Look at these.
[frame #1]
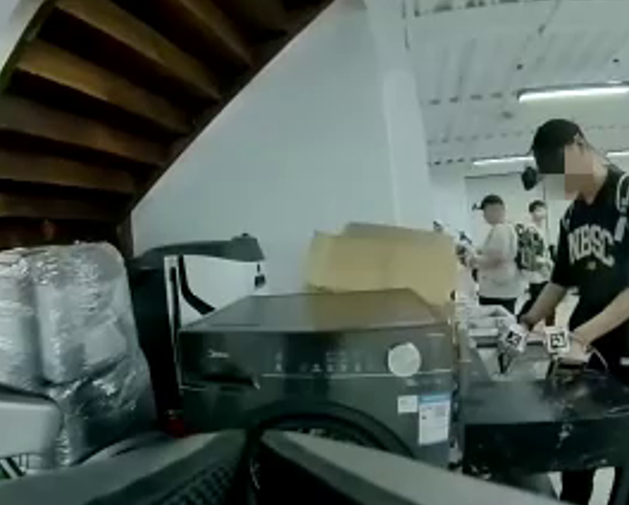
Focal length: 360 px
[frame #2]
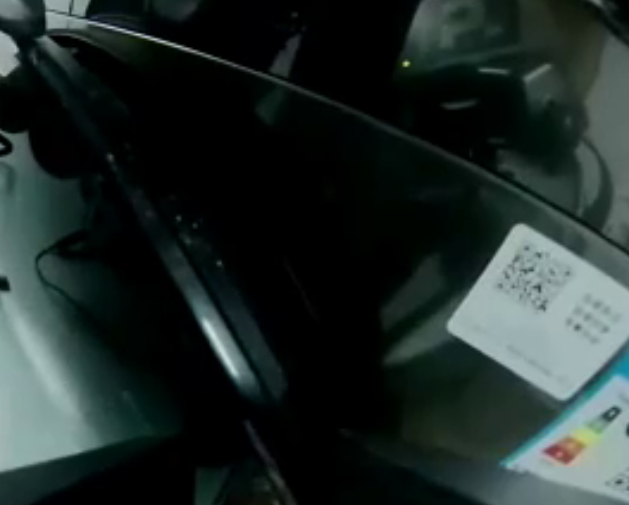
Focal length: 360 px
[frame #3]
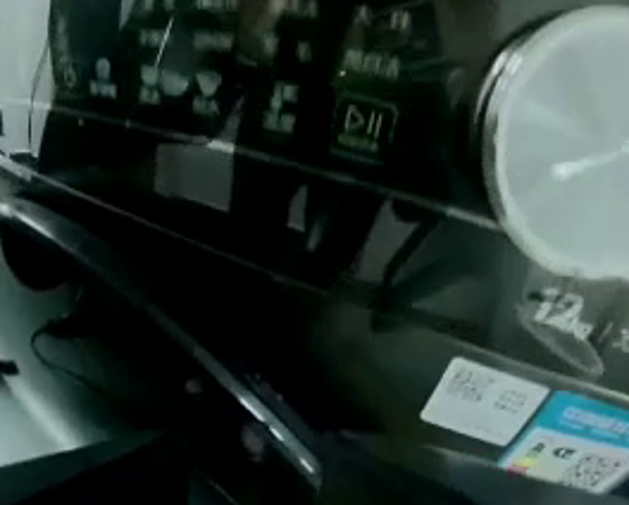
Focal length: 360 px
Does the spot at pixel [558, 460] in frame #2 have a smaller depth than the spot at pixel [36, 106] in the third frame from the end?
Yep
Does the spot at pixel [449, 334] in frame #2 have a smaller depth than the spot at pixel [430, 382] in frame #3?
Yep
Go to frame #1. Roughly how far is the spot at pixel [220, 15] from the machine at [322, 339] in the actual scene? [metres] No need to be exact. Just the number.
1.6
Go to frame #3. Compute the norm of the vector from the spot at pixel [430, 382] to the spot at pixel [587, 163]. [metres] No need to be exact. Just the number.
0.1
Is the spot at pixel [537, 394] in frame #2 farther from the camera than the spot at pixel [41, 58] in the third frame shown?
Nope
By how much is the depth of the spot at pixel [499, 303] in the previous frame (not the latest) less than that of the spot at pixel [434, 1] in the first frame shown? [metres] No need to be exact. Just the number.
2.1
